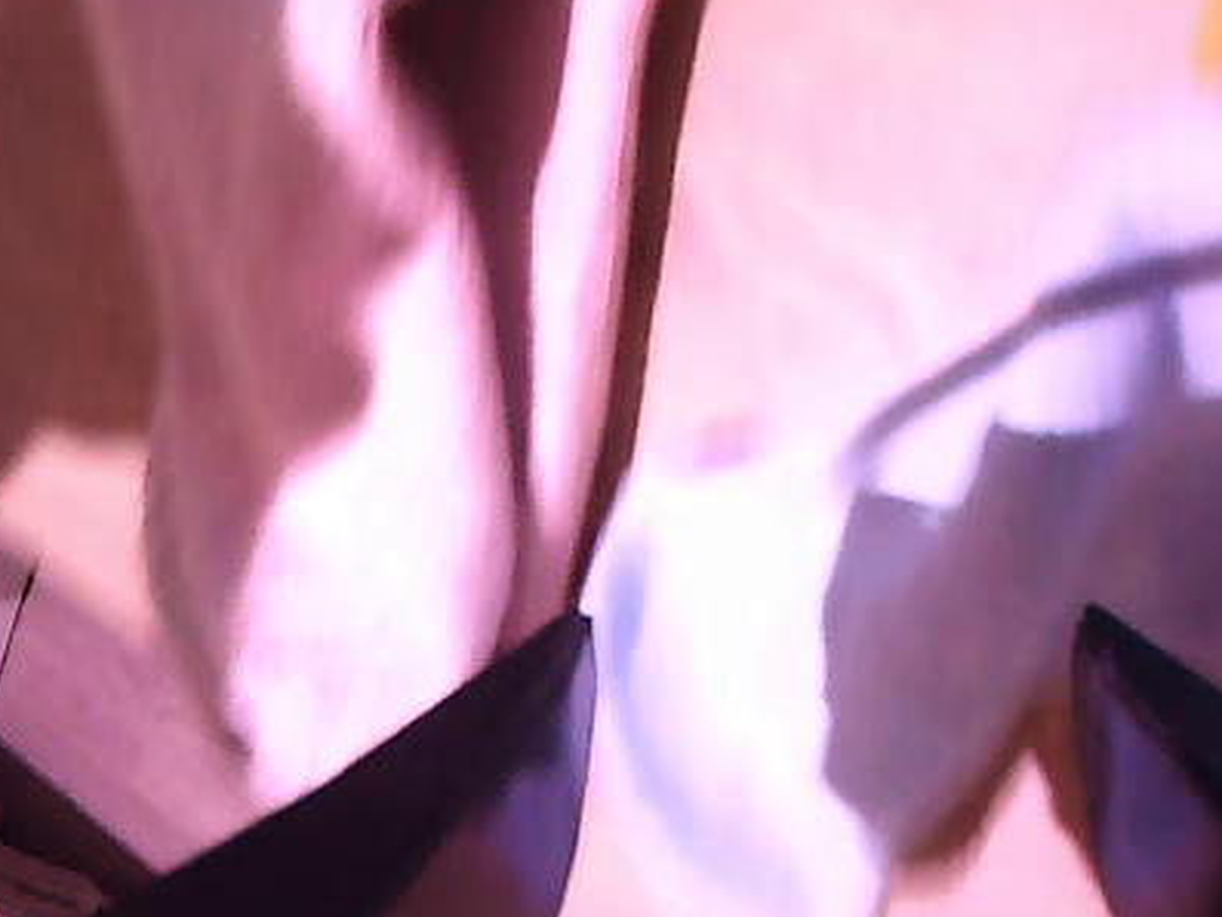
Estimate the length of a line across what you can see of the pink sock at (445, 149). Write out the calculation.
True size ≈ 8.4 cm
Edge pixels: (83, 6), (655, 233)
Size in the image = √((655 - 83)² + (233 - 6)²) = 615 px
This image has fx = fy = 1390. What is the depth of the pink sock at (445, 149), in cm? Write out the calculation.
Depth = focal length · true size / size in the image = 1390 · 8.4 / 615 = 19.0 cm
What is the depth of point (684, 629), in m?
0.205
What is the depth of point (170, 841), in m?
1.322
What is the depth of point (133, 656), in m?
1.330
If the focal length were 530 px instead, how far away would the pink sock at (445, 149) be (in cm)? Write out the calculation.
Depth = focal length · true size / size in the image = 530 · 8.4 / 615 = 7.2 cm
